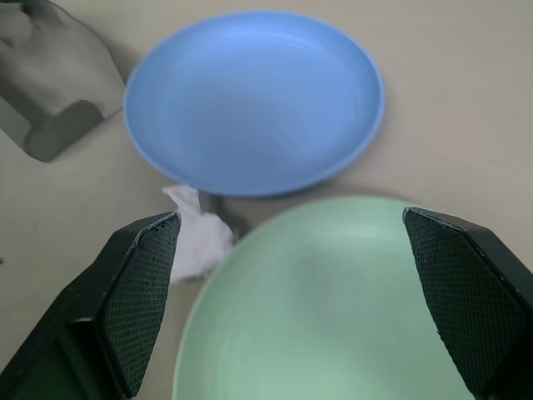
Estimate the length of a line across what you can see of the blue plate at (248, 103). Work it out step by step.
True span ≈ 18.8 cm
Endpoints: (125, 103), (383, 103)
Span in the image = 383 − 125 = 258 px
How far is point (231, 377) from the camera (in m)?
0.168
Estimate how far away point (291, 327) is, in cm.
18.2
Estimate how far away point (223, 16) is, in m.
0.290
